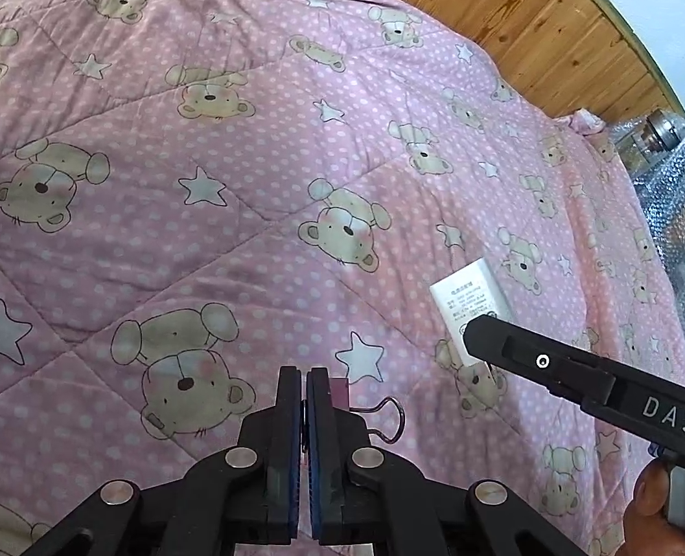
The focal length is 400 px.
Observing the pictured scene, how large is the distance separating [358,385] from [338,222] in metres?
0.099

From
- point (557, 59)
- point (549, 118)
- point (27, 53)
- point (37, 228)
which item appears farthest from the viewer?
point (549, 118)

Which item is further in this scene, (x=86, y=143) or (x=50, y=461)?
(x=86, y=143)

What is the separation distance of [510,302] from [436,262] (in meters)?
0.078

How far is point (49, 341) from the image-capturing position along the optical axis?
0.136 meters

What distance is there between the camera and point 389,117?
0.321 meters

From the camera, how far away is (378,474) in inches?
2.97

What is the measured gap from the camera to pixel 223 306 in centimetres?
18.5

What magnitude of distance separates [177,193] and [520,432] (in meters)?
0.266

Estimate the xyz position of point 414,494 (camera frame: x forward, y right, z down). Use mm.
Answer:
(70, 15, 43)

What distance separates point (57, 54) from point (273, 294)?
0.739 ft

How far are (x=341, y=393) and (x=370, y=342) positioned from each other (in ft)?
0.123

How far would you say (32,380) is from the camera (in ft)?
0.410

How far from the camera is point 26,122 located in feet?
0.544

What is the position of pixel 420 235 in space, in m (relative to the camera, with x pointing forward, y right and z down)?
(0.275, 0.055, -0.030)

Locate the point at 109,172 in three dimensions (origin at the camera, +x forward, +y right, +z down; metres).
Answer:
(0.183, -0.124, -0.057)

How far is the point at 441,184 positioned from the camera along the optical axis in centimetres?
31.4

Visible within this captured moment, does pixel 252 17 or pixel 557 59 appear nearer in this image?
pixel 252 17

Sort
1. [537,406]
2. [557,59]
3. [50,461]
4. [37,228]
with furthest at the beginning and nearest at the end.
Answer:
1. [557,59]
2. [537,406]
3. [37,228]
4. [50,461]

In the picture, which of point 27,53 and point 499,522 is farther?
point 27,53

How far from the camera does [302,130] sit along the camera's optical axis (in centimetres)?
26.6

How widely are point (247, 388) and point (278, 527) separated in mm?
112

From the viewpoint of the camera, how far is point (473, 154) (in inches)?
14.56
